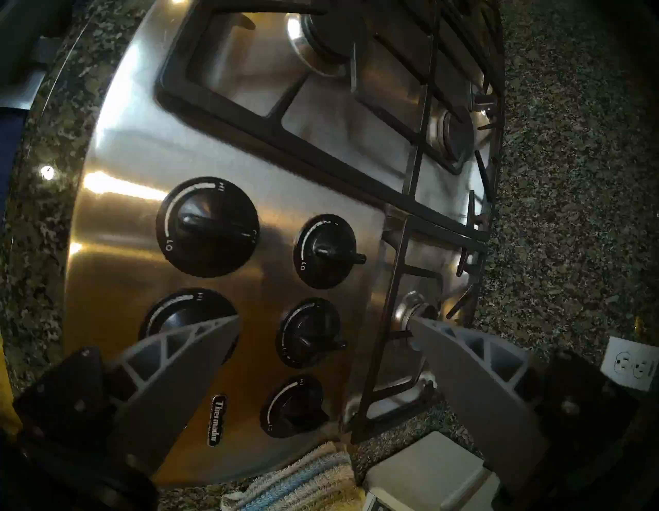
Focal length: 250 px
From where the camera sits, does the spot at pixel x=127, y=258 lie nearer than the spot at pixel x=207, y=442? Answer yes or no.
=> Yes.
closer one? the spot at pixel x=339, y=219 / the spot at pixel x=87, y=315
=> The spot at pixel x=87, y=315.
Which lies at a shorter distance from the camera: the spot at pixel x=225, y=230 or the spot at pixel x=327, y=31?
=> The spot at pixel x=225, y=230.
Depth estimate for the spot at pixel x=216, y=460, please. Use cm.
=> 19.0 cm.
need distance the spot at pixel x=127, y=258 to the spot at pixel x=339, y=219
Use cm.
=> 16.4 cm.
